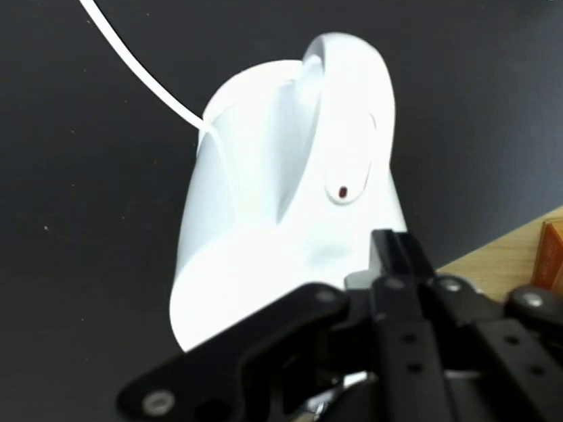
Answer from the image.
Q1. What is the distance between the camera and the spot at pixel (x=305, y=134)? Tell me briefly.
A1. 22.8 cm.

Q2. Where in the image can you see the oval switch? If something is missing from the image, reply N/A.
A2. (x=352, y=159)

Q3. Do you see a kettle anywhere?
A3. yes

